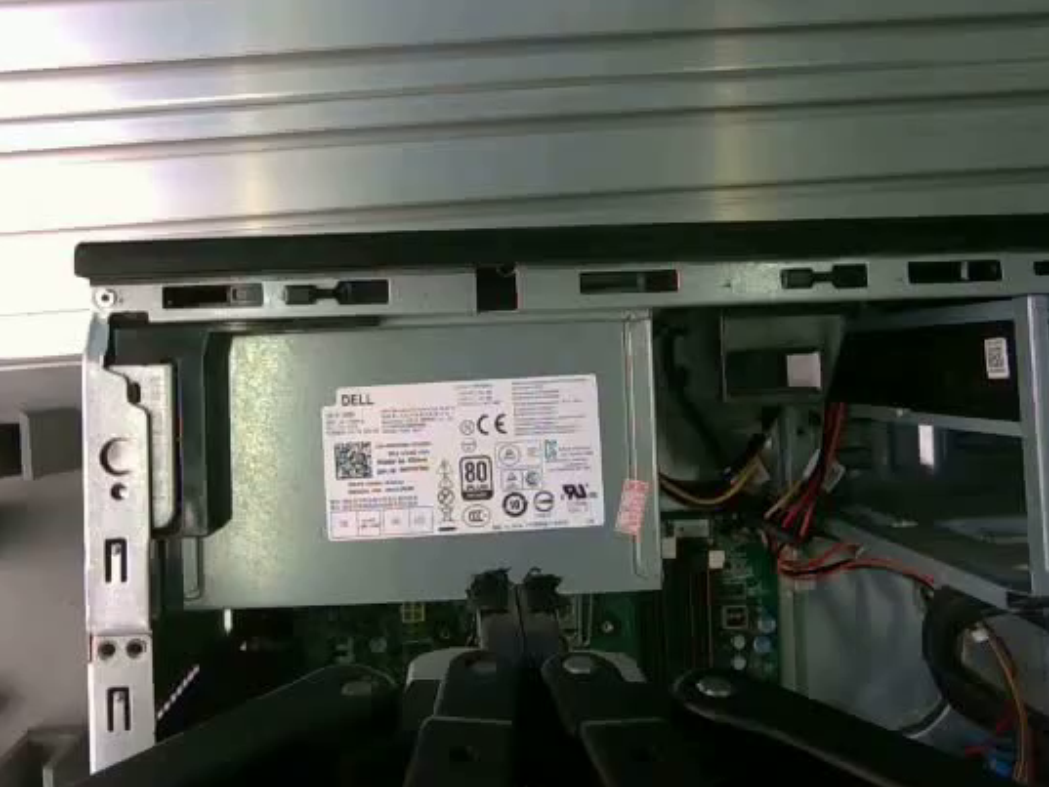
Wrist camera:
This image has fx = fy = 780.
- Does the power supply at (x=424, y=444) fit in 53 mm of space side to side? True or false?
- false
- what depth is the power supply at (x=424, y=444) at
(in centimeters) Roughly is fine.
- 22 cm
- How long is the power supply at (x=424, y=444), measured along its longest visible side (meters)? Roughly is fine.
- 0.12 m
